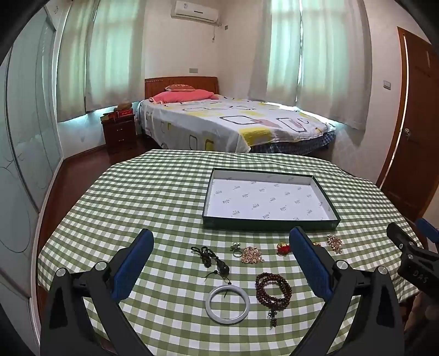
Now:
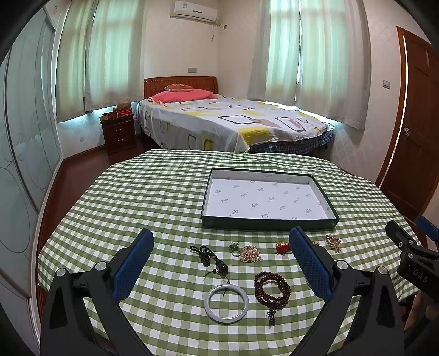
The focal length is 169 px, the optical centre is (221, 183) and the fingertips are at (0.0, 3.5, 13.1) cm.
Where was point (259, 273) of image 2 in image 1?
[261, 274]
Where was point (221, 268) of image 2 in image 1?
[223, 269]
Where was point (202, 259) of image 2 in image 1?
[203, 260]
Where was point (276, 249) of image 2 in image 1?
[278, 250]
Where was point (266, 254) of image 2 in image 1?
[267, 255]
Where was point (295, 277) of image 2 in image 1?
[296, 278]
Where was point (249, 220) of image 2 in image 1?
[251, 221]
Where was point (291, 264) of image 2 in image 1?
[292, 265]
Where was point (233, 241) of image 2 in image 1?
[234, 242]
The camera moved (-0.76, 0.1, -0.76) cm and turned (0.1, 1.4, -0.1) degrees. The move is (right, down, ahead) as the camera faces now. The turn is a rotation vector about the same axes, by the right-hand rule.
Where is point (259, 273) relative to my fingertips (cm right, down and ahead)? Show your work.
In image 1: (261, 274)
Lens distortion: too large to triangulate
Depth ≈ 26.0 cm
Right of the camera ≈ 6.7 cm
Down from the camera ≈ 15.8 cm
Offset = (right, down, depth) − fingertips = (6.7, 15.8, 26.0) − (0.0, 3.5, 13.1) = (6.7, 12.3, 12.9) cm
Between the fingers? no
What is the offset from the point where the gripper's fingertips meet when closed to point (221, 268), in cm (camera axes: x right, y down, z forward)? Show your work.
In image 1: (223, 269)
Lens distortion: small
With the camera's turn undone = (223, 269) rotated by (-0.1, -1.4, 0.1) degrees = (219, 269)
Shift in x = 219 − 221 = -2 px, too small to triangulate
Depth ≈ 26.2 cm
Right of the camera ≈ 0.0 cm
Down from the camera ≈ 14.6 cm
Offset = (right, down, depth) − fingertips = (0.0, 14.6, 26.2) − (0.0, 3.5, 13.1) = (0.0, 11.1, 13.1) cm
Between the fingers? no
